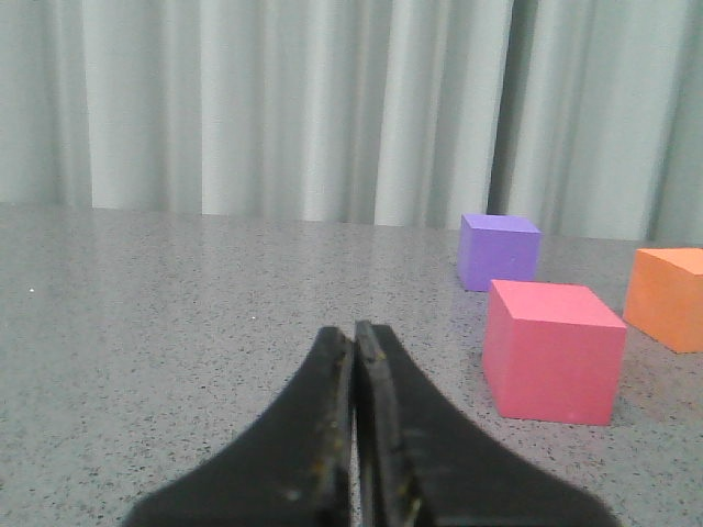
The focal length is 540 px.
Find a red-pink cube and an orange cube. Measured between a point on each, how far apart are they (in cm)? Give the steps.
Red-pink cube: at (555, 340), depth ≈ 28.8 cm
Orange cube: at (665, 293), depth ≈ 40.5 cm
Difference in the image plane ≈ 12.6 cm
Depth difference = 40.5 - 28.8 = 11.7 cm
Distance = sqrt(difference in the image plane^2 + depth difference^2) = sqrt(12.6^2 + 11.7^2) = 17.2 cm
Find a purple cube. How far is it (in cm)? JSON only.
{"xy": [499, 246], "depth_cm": 47.8}
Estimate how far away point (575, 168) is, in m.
0.730
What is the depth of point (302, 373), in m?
0.096
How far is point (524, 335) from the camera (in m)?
0.289
